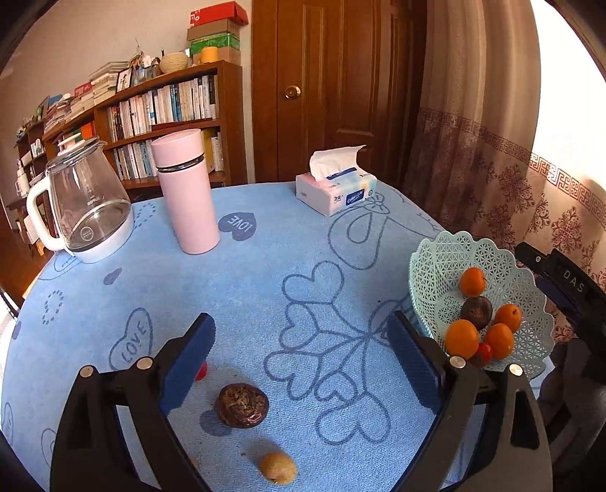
the point at <243, 128> distance to camera ... 103.7 cm.
the point at <140, 240> distance to camera ... 32.5 cm.
the point at <273, 52> distance to camera ... 80.4 cm.
